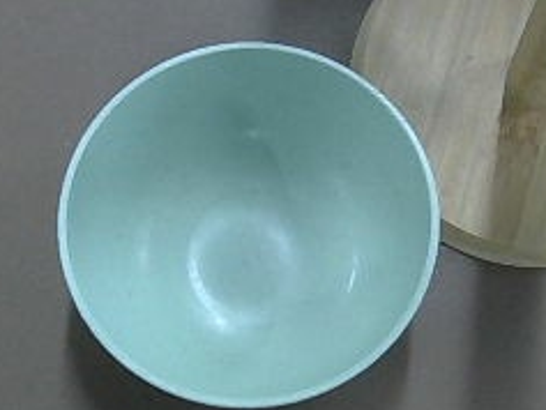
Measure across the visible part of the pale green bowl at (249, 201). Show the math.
Real size ≈ 13.4 cm
Opposite edges: (58, 225), (438, 225)
Size in the image = 438 - 58 = 380 px
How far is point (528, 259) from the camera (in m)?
0.423
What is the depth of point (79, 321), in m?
0.429
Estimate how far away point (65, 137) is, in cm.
44.5
